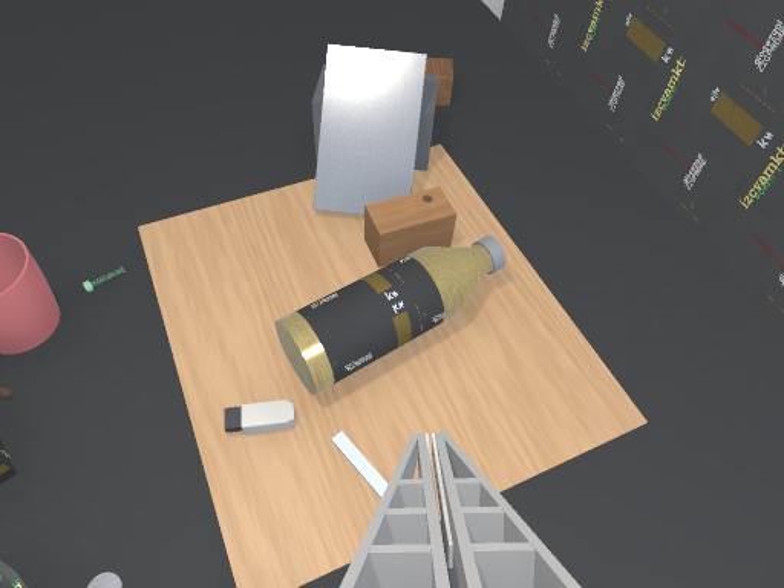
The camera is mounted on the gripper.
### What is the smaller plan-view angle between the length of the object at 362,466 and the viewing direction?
45°

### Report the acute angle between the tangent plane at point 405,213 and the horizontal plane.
0°

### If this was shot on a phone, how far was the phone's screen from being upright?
54°

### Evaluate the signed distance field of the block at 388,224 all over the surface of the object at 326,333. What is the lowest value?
2.2 cm

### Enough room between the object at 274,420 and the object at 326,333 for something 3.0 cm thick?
No

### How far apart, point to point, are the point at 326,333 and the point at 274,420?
7.3 cm

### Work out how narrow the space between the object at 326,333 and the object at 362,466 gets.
3.2 cm

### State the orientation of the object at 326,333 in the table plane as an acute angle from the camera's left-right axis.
34°

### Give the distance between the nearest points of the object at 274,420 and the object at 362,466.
2.9 cm

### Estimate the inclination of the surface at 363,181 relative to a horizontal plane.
45°

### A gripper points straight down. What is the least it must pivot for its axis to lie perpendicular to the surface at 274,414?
1°

